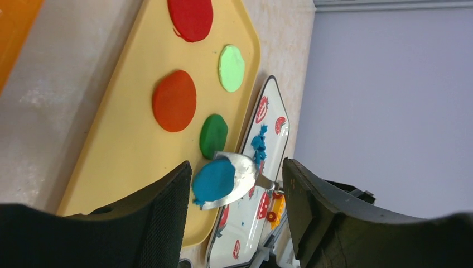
Question: Imagine someone sliding the strawberry-print tray at (232,248) over to the yellow tray at (133,152). Right or left, in the image?
Answer: left

Question: would the yellow tray at (133,152) travel farther from the camera or closer to it on its way to the strawberry-print tray at (232,248)?
Answer: farther

Question: To get to the yellow tray at (133,152), what vertical direction in the photo does the strawberry-print tray at (232,248) need to move in?
Answer: up

